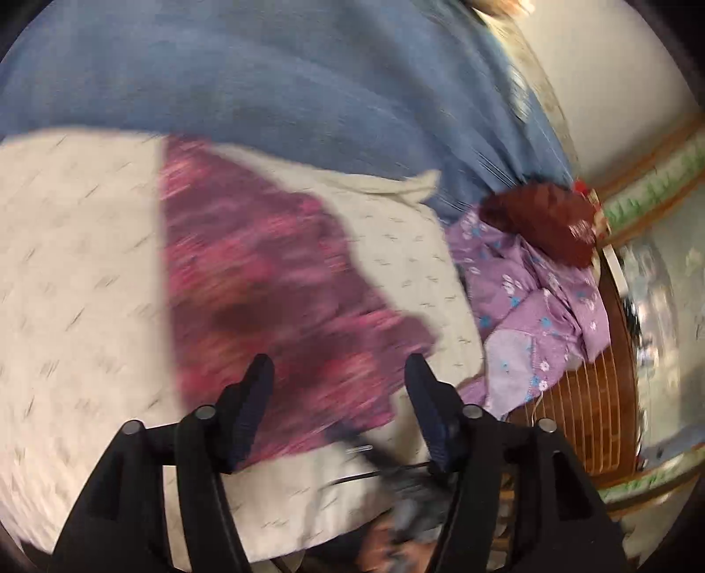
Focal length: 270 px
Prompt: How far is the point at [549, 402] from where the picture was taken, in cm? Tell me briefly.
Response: From the lens, the point at [549, 402] is about 76.6 centimetres away.

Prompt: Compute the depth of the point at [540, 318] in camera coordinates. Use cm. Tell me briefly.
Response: The point at [540, 318] is at a depth of 41.5 centimetres.

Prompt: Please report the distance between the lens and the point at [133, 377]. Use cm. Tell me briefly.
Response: Relative to the camera, the point at [133, 377] sits at a depth of 16.3 centimetres.

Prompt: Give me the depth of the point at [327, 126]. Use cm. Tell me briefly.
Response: The point at [327, 126] sits 34.8 centimetres from the camera.

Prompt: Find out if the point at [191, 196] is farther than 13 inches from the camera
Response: no

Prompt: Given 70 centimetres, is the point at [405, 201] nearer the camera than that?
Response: yes

